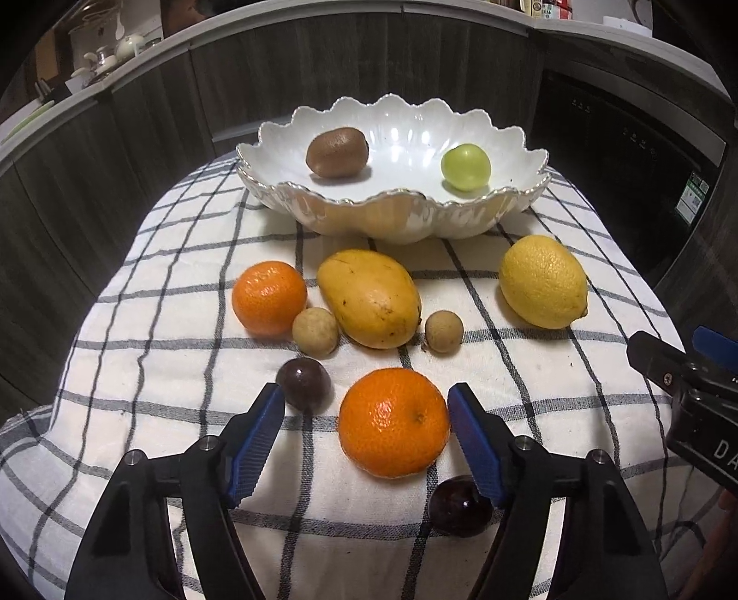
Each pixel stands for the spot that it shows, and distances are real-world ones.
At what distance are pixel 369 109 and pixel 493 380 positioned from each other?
346 mm

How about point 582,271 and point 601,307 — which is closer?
point 582,271

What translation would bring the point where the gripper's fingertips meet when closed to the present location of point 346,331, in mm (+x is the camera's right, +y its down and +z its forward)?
(-10, -26, 21)

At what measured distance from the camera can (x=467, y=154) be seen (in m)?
0.215

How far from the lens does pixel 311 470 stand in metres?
0.119

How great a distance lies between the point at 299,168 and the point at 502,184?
21.0 cm

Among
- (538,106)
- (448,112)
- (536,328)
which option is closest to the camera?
(536,328)

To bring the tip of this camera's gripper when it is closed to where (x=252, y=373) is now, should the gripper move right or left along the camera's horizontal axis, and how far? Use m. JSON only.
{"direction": "left", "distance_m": 0.064}

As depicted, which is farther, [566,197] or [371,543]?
[566,197]

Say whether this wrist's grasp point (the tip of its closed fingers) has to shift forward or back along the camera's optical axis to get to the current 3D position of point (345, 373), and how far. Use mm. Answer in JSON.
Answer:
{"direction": "forward", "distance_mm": 19}

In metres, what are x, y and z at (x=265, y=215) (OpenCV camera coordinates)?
(-0.095, -0.094, 0.247)

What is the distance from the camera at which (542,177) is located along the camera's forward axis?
163 mm

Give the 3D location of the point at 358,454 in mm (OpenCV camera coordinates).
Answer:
(-3, 52, 96)

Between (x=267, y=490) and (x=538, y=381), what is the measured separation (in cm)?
15.9

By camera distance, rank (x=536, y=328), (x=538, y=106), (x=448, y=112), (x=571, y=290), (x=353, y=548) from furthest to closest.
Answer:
1. (x=538, y=106)
2. (x=448, y=112)
3. (x=536, y=328)
4. (x=571, y=290)
5. (x=353, y=548)

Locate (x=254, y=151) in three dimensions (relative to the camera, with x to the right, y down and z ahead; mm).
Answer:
(-105, -153, 221)

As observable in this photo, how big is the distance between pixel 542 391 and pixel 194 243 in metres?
0.302

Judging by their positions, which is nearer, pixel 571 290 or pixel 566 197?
pixel 571 290

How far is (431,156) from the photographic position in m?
0.294

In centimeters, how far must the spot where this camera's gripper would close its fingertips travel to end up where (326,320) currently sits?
4.1

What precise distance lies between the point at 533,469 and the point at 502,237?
0.208 metres

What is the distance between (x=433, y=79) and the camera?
556mm

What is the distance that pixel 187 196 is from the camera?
0.960ft

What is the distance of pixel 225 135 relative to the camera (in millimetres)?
667

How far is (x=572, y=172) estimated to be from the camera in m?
0.496

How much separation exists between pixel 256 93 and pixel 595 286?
2.869ft

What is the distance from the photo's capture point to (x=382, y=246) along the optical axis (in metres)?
0.215
